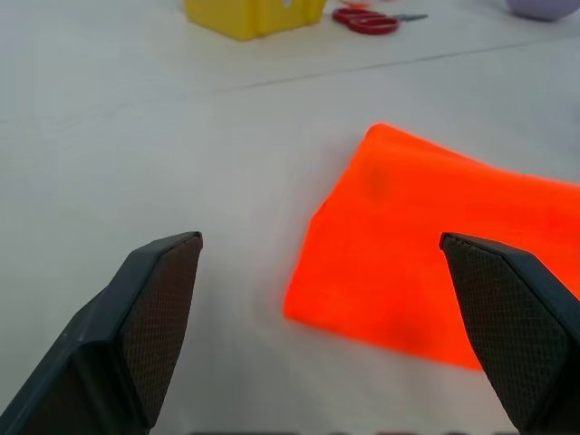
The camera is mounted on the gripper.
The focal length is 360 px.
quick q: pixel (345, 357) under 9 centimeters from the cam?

no

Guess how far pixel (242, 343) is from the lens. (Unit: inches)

5.2 inches

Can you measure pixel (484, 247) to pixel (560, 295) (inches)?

0.8 inches

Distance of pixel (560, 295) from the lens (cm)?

6.4 centimeters

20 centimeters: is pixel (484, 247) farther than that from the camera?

no

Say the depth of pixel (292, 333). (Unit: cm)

13.9 centimeters

